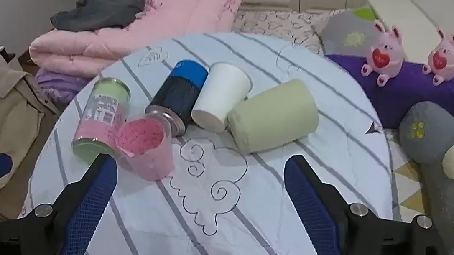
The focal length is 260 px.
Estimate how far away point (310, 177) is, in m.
0.092
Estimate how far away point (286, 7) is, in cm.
191.3
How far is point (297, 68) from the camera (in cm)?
44.8
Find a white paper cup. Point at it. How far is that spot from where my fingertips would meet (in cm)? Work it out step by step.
Where the fingertips would meet: pixel (201, 162), depth ≈ 12.9 cm
White paper cup: pixel (228, 85), depth ≈ 36.0 cm
Ahead = object depth - fingertip depth = 36.0 - 12.9 = 23.1 cm
Right of the fingertips ≈ 4.0 cm
Down from the fingertips ≈ -4.5 cm
Total distance = √(ahead² + right² + down²) = √(23.1² + 4.0² + (-4.5)²) = 23.9 cm
